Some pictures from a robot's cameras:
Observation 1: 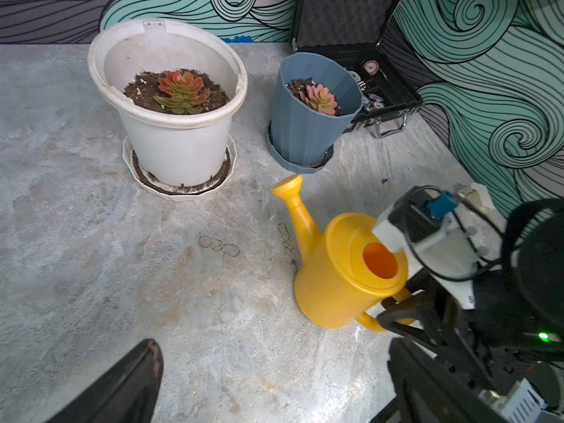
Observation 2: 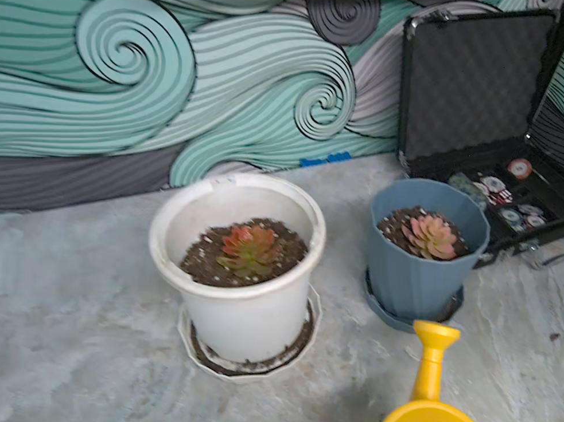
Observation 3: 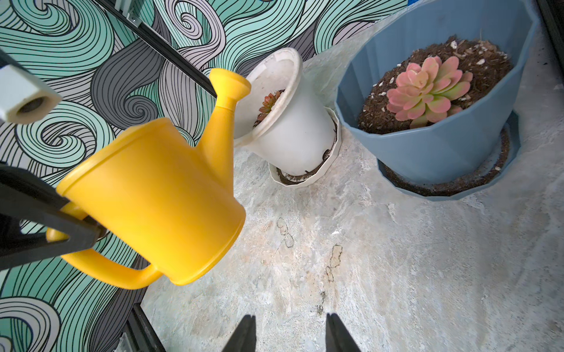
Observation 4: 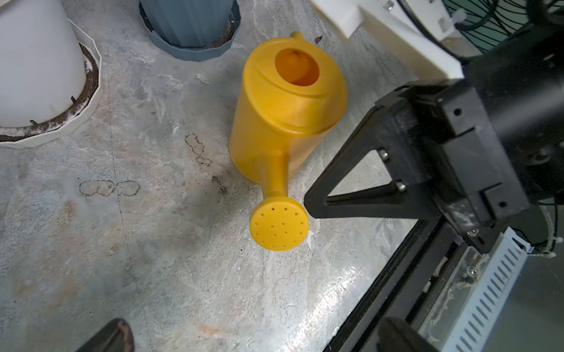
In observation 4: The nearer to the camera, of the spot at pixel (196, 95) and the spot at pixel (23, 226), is the spot at pixel (23, 226).
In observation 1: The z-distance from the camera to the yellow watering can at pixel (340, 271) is 0.237 m.
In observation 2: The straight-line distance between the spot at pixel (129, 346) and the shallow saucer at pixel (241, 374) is 0.140 m.
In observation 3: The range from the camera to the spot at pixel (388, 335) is 0.208 m.
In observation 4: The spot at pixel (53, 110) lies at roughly 0.258 m from the camera.
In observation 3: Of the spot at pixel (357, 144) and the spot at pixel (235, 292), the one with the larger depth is the spot at pixel (235, 292).
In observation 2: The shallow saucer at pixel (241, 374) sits 0.423 m from the camera.
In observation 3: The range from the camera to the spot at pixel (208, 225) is 0.174 m.
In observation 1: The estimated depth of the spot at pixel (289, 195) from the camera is 0.277 m.
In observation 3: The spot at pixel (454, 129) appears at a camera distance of 0.135 m.
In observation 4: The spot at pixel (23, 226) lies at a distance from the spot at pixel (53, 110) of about 0.117 m.
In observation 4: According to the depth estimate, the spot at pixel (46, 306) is 0.217 m from the camera.
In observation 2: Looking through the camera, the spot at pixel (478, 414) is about 0.380 m away.
